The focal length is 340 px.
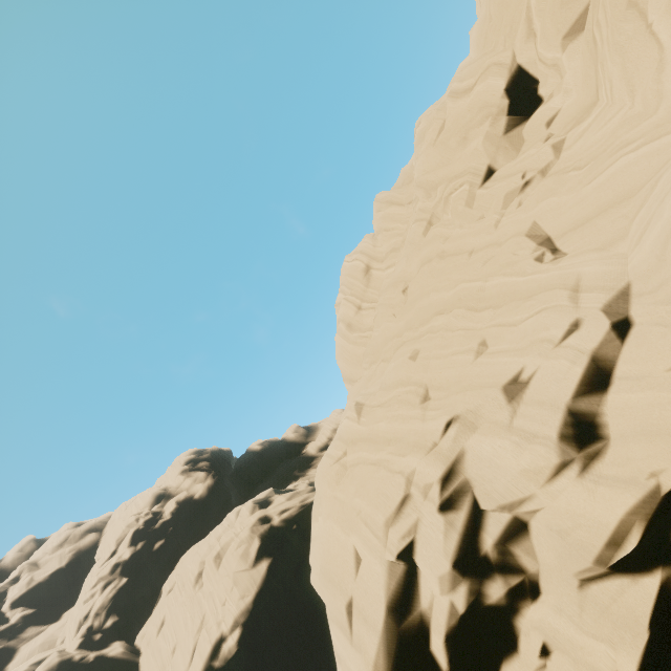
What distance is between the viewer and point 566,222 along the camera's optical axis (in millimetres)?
12117

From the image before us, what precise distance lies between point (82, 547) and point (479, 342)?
90755 mm

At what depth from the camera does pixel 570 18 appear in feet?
39.4

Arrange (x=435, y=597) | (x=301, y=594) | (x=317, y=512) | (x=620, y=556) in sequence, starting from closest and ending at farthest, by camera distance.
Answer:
1. (x=620, y=556)
2. (x=435, y=597)
3. (x=317, y=512)
4. (x=301, y=594)

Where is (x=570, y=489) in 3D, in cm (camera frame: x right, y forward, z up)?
(542, 773, -354)

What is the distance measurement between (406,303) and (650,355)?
11.0m

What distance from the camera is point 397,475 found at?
32.4ft

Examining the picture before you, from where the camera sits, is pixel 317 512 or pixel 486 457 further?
pixel 317 512

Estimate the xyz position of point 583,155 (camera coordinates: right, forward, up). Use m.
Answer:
(9.22, 12.47, 6.68)

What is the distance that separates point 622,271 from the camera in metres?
9.42

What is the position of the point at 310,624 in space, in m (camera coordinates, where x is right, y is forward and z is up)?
(-3.08, 41.97, -36.13)

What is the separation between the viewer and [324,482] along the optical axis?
44.1ft

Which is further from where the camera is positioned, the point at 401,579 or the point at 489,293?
the point at 489,293

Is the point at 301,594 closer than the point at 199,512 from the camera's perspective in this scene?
Yes

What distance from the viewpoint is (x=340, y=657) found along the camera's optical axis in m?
10.8

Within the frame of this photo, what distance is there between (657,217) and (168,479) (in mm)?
88092

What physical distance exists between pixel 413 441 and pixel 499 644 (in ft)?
18.2

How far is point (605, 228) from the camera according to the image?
10.6 meters

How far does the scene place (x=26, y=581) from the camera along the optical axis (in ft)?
210

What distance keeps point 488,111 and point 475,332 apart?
1073 cm

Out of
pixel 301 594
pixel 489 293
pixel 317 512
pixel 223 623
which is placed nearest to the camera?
pixel 489 293

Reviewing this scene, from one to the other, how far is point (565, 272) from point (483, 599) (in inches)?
385

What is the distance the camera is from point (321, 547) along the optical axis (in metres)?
12.4
